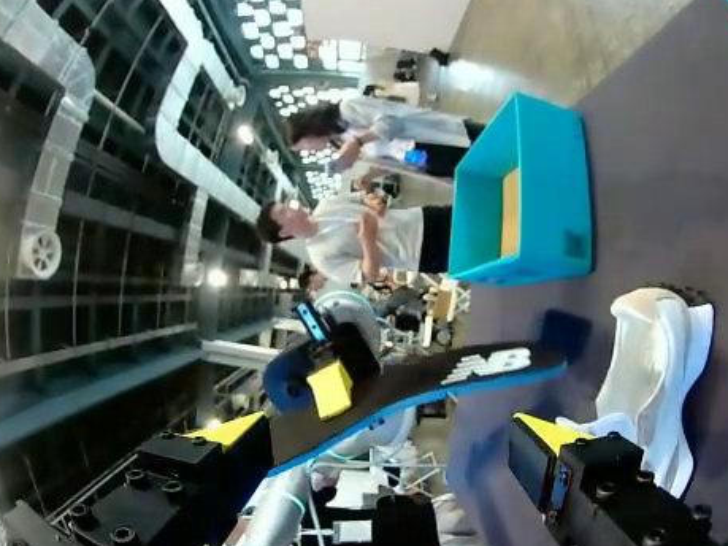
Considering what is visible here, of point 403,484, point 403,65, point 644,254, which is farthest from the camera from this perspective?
point 403,65

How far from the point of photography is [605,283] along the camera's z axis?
401 millimetres

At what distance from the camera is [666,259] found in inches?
10.97

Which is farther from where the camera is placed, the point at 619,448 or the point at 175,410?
the point at 175,410

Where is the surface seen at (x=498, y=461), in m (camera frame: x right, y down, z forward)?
(0.303, 0.428, 0.631)

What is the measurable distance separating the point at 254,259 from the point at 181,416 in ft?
12.939

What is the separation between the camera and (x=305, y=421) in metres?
0.203

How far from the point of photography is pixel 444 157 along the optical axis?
1.347 metres

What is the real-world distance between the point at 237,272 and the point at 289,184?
2.443 m

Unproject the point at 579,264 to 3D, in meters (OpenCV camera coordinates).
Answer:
(0.329, -0.019, 0.437)

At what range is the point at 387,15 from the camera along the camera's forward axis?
14.939 feet

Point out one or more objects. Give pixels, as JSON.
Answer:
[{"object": "insole", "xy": [417, 381]}]

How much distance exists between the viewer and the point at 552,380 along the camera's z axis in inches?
19.81

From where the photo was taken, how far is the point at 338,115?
138.4cm

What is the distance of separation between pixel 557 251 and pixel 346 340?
1.133ft

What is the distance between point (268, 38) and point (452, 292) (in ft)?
21.264

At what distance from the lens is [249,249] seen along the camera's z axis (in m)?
7.524

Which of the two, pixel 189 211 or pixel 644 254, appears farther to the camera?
pixel 189 211
